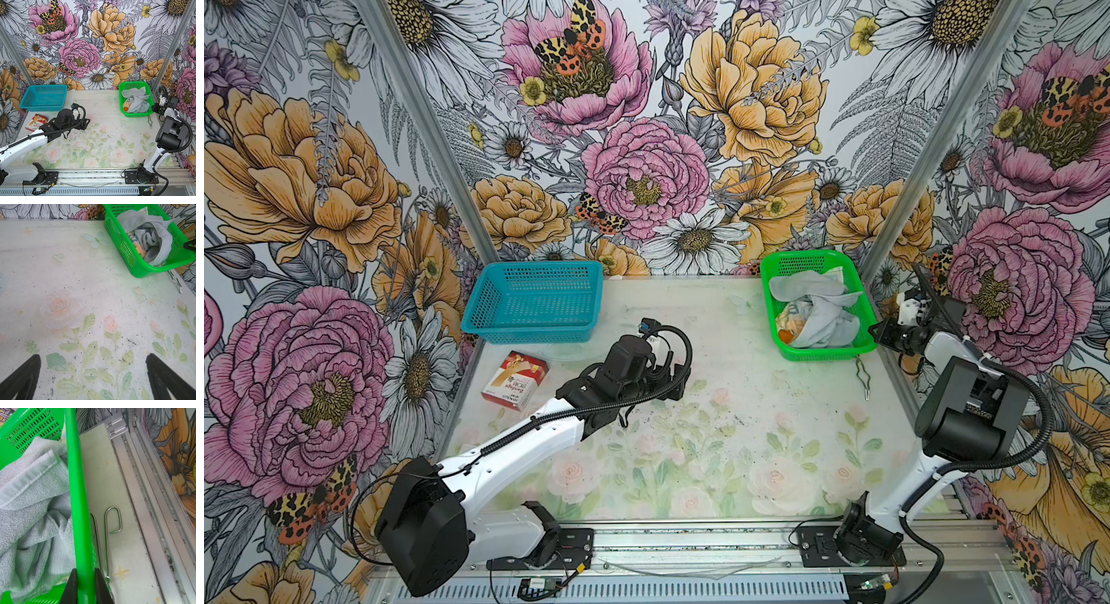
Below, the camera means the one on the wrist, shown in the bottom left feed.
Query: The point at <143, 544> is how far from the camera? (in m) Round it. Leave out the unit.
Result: 0.18
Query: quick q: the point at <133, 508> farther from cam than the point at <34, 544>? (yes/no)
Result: yes
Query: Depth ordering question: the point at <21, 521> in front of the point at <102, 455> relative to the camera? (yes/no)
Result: yes
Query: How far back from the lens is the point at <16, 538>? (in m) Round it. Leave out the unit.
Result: 0.12
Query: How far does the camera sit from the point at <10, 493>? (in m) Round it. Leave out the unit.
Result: 0.12
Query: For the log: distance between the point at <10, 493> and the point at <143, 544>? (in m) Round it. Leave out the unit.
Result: 0.20
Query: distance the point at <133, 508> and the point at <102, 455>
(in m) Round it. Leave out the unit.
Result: 0.14
